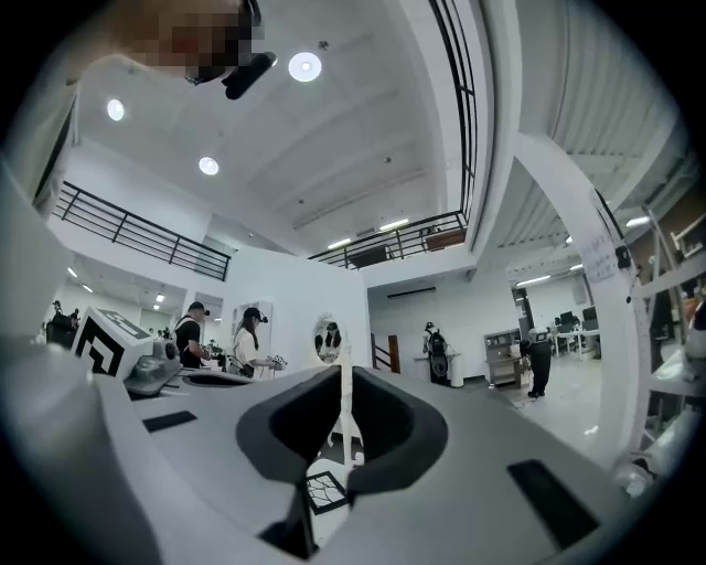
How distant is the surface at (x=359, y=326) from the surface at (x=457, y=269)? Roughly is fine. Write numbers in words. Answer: two hundred twenty-six centimetres
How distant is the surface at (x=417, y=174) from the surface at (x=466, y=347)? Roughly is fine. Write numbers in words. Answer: five hundred twenty-six centimetres
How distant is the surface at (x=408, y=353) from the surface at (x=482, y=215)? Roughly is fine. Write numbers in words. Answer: three hundred thirty-nine centimetres
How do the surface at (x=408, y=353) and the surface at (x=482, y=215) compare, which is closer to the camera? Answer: the surface at (x=482, y=215)
